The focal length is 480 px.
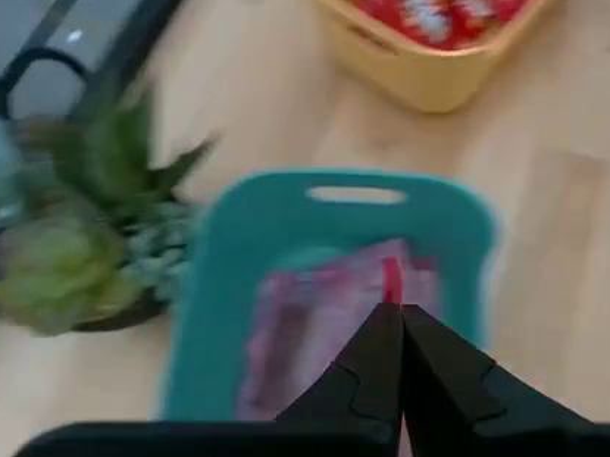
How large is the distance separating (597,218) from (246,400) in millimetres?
243

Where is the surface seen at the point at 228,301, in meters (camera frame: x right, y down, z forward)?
(-0.041, 0.040, 0.265)

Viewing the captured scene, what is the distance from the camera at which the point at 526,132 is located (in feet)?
1.03

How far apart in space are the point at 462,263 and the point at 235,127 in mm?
196

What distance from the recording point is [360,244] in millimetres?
295

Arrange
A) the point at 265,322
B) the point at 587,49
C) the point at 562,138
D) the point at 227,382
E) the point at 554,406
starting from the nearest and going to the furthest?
1. the point at 554,406
2. the point at 227,382
3. the point at 265,322
4. the point at 562,138
5. the point at 587,49

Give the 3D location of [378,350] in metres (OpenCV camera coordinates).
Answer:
(0.012, 0.020, 0.076)

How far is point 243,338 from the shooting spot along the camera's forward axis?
0.28m

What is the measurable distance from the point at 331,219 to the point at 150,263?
10.0 cm

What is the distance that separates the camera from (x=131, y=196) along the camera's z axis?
0.822 ft

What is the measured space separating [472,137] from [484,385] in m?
0.29

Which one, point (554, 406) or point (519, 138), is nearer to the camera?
point (554, 406)

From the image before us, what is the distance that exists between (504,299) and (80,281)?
0.23 m

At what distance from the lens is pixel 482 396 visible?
61mm

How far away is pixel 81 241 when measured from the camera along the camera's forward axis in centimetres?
25.3

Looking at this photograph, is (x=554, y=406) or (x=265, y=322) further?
(x=265, y=322)

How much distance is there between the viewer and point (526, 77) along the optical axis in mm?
332

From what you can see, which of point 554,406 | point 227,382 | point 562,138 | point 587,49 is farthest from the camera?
point 587,49

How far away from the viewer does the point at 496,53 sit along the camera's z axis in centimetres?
29.7

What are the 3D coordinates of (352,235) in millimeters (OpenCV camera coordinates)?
(29, 5, 290)

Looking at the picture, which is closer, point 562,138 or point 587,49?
point 562,138

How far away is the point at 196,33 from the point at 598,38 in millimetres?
314

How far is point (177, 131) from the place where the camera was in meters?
0.37
